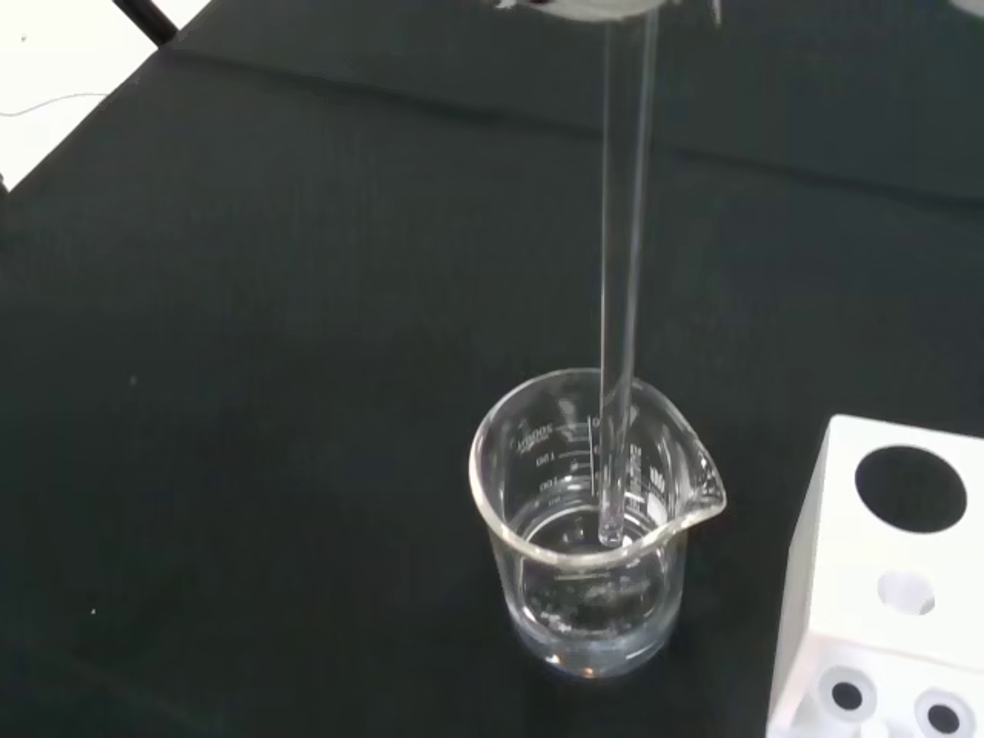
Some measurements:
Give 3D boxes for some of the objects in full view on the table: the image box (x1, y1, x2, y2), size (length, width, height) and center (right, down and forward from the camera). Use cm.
1. clear glass beaker: [469, 369, 726, 678], [6.7, 6.7, 9.5], [3.2, 5.7, 31.6] cm

